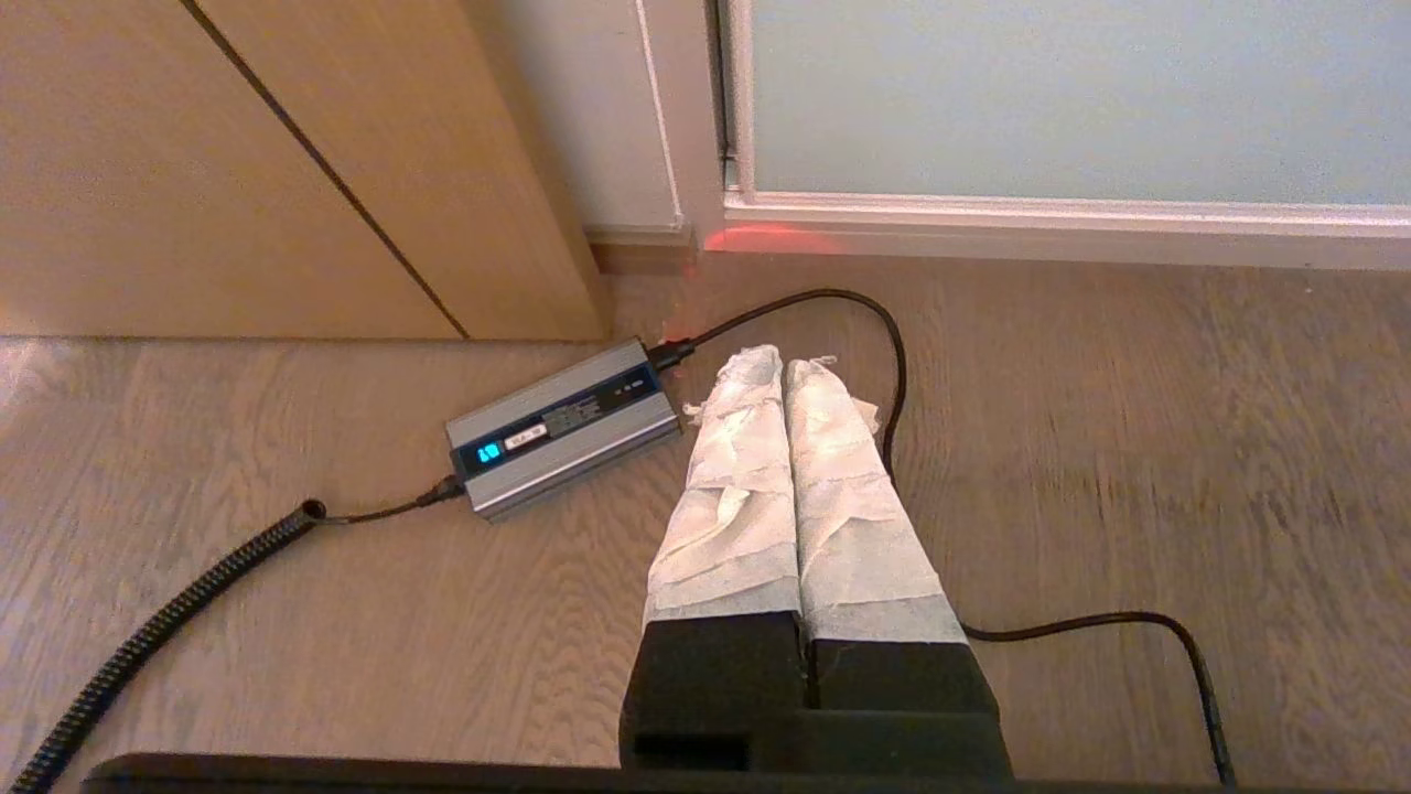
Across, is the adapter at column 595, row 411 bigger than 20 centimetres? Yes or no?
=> no
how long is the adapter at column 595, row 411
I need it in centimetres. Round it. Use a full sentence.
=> Tip to tip, the adapter at column 595, row 411 measures about 23 centimetres.
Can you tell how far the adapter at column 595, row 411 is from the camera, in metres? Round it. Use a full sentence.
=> The range from the camera to the adapter at column 595, row 411 is 0.75 metres.
